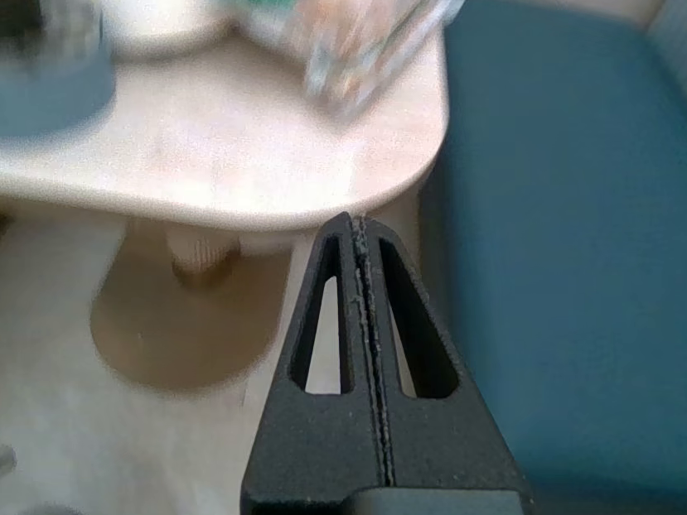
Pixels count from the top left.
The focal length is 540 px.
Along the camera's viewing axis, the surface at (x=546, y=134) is 915 mm out.
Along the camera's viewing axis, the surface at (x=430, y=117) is 384 mm out.
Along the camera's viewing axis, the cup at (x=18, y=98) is 284 mm out.
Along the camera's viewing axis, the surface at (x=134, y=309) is 1035 mm out.
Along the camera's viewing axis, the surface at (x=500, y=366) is 623 mm out.
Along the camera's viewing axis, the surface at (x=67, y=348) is 971 mm out.
